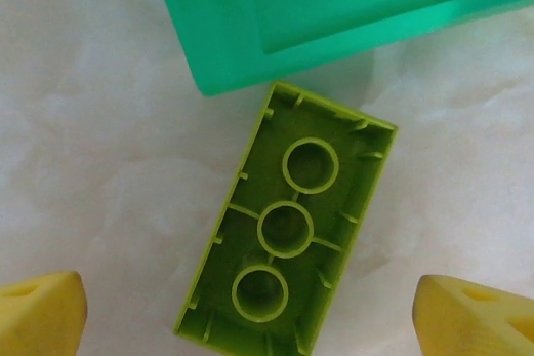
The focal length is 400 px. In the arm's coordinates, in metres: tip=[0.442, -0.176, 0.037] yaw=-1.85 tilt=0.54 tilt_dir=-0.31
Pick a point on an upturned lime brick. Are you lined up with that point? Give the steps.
Upturned lime brick: at (286, 230)
Where the gripper would land: (249, 289)
Gap right in the image ≈ 0.009 m
Gap up in the image ≈ 0.014 m
Image right, in the arm's axes = (cos(yaw), sin(yaw)) = (cos(-1.85), sin(-1.85)) = (-0.276, -0.961)
Image up, in the arm's axes = (-sin(yaw), cos(yaw)) = (0.961, -0.276)
Move = gap right * image right + gap up * image up = 0.009 * (-0.276, -0.961) + 0.014 * (0.961, -0.276) = (0.011, -0.013) m
Target = tip + move = (0.442, -0.176) + (0.011, -0.013) = (0.453, -0.189) m
Distance to move = sqrt(0.011^2 + (-0.013)^2) = 0.017 m
Lined up (within 0.02 m)? 0.017 < 0.02, so yes
